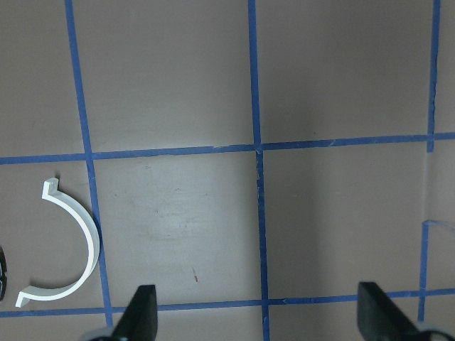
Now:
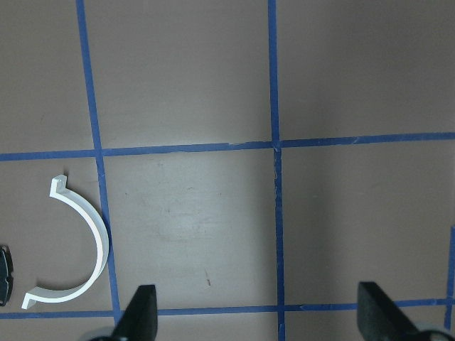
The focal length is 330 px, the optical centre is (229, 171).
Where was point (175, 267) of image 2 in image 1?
[164, 265]
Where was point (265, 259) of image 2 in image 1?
[249, 256]
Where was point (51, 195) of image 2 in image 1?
[43, 197]
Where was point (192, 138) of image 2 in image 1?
[178, 141]
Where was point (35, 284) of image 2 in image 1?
[29, 283]
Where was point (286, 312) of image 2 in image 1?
[269, 306]
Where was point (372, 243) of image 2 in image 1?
[349, 239]
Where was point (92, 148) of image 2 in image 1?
[83, 151]
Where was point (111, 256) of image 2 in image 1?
[102, 255]
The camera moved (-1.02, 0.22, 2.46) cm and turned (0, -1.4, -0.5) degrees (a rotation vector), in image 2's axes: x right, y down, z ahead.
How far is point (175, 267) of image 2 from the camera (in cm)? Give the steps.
Match in image 1: (164, 265)
Lens distortion: small
Corrected for the turn = (164, 265) rotated by (0, 1.4, 0.5) degrees = (172, 264)
Disparity in x = 172 - 175 = -3 px, too small to triangulate
Depth ≈ 47.2 cm
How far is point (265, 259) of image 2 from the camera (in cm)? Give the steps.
Match in image 1: (249, 256)
Lens distortion: small
Corrected for the turn = (249, 256) rotated by (0, 1.4, 0.5) degrees = (256, 256)
Disparity in x = 256 - 265 = -9 px, too small to triangulate
Depth ≈ 46.6 cm
